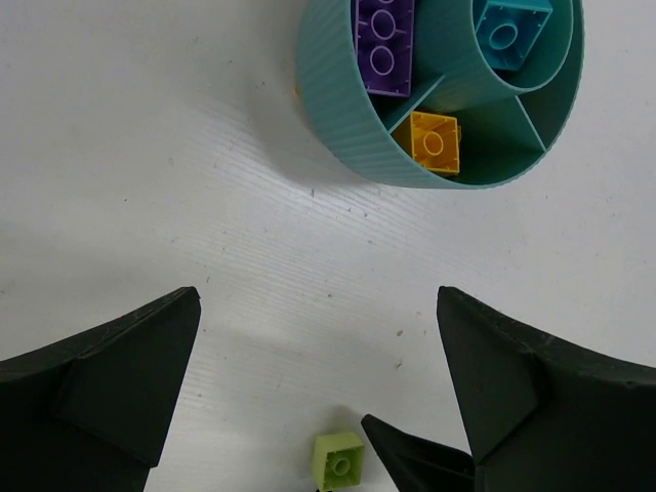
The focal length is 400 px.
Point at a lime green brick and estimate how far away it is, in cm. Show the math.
Position in the image: (338, 451)
Edges: (314, 462), (362, 462)
Span in the image = 362 − 314 = 48 px
Real span ≈ 3.6 cm
Depth = focal length × real span / span in the image = 400 × 3.6 / 48 = 30.0 cm
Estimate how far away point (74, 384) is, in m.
0.079
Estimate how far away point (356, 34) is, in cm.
17.9
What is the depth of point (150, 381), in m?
0.112
